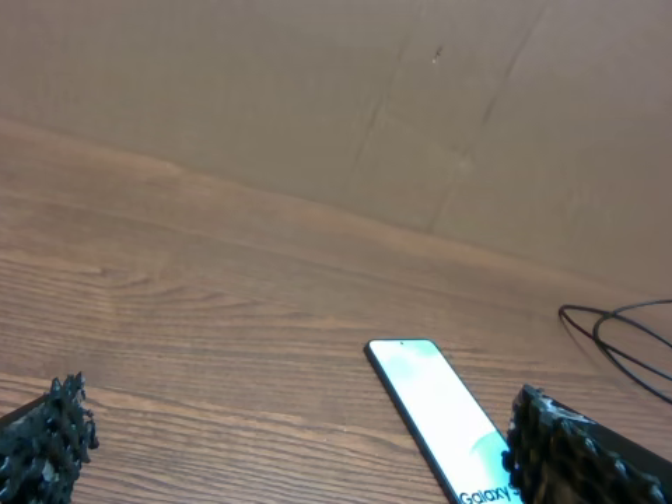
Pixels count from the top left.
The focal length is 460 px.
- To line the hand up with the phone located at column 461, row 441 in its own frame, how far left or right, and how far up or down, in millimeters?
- 118 mm to the right; 201 mm down.
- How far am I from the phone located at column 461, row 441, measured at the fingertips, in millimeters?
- 288 mm.
